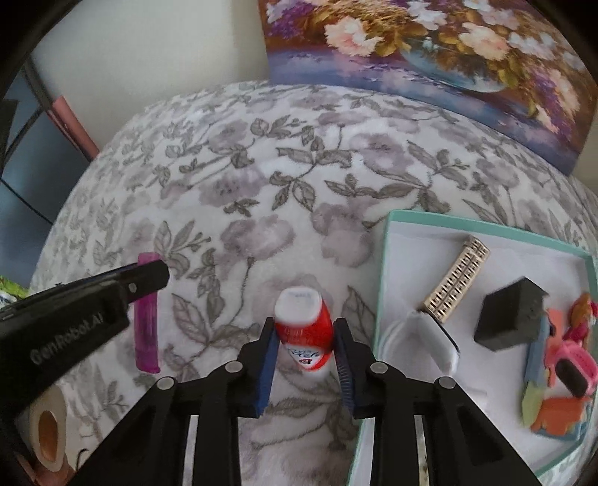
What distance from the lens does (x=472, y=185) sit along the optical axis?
189 mm

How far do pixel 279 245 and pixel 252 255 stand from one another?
0.024 metres

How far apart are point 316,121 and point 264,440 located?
0.343 metres

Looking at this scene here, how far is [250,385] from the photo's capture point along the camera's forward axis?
72 millimetres

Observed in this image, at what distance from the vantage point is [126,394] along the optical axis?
0.153 meters

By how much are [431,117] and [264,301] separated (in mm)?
325

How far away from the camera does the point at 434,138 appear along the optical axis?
0.728 ft

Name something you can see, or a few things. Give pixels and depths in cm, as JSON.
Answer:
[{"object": "red tube", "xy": [305, 329], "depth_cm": 9.2}, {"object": "floral blanket", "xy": [262, 194], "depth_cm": 21.8}, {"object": "teal box", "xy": [486, 226], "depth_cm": 14.1}, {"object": "gold patterned bar", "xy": [457, 284], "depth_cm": 13.9}]

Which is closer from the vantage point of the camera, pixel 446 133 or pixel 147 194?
pixel 446 133

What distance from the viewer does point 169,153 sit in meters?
0.290

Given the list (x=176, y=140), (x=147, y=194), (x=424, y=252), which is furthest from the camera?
(x=176, y=140)

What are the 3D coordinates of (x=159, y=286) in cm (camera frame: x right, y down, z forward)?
(-8.9, 1.5, 12.2)

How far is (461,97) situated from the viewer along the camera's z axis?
0.218 metres

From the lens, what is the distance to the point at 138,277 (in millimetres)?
103

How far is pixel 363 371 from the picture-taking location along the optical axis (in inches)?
3.14

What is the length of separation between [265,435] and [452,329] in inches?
6.34

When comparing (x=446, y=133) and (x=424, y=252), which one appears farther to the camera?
(x=446, y=133)

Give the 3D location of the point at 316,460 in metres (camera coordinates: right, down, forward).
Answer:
(0.010, 0.143, 0.121)
